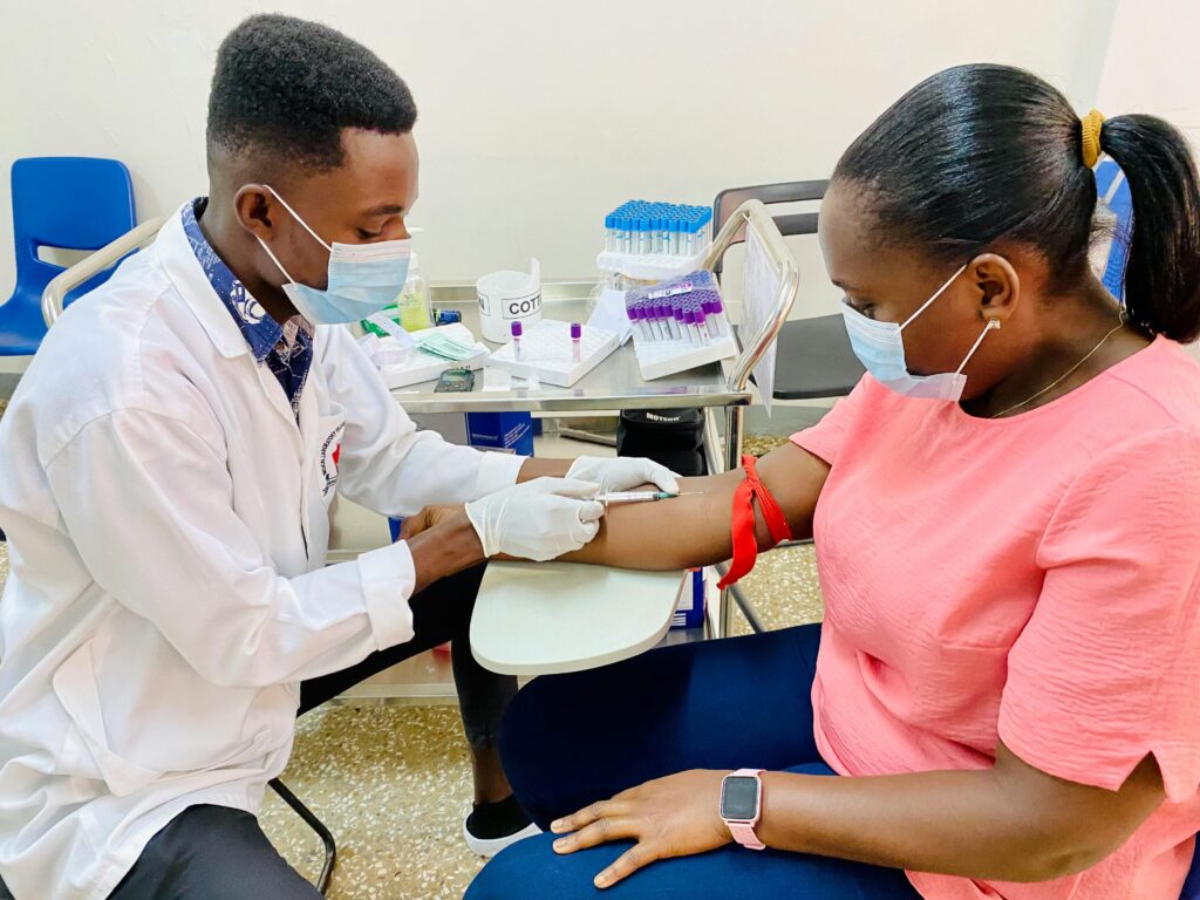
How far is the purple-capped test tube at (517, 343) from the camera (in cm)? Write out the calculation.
Endpoints: (516, 320), (516, 361)
Physical size: about 8.2 cm
Apparent size = 361 - 320 = 41 px
Focal length: about 800 px
Depth = focal length * physical size / apparent size = 800 * 8.2 / 41 = 160.0 cm
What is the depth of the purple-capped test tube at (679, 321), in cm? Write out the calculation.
Endpoints: (674, 302), (682, 339)
Physical size: about 7.6 cm
Apparent size = sqrt((682 - 674)^2 + (339 - 302)^2) = 38 px
Depth = focal length * physical size / apparent size = 800 * 7.6 / 38 = 160.0 cm
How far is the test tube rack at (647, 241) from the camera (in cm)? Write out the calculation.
Endpoints: (603, 239), (710, 239)
Physical size: about 23.7 cm
Apparent size = 710 - 603 = 107 px
Depth = focal length * physical size / apparent size = 800 * 23.7 / 107 = 177.2 cm
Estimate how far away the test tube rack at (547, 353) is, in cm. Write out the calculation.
Endpoints: (487, 365), (623, 339)
Physical size: about 27.6 cm
Apparent size = sqrt((623 - 487)^2 + (365 - 339)^2) = 138 px
Depth = focal length * physical size / apparent size = 800 * 27.6 / 138 = 160.0 cm
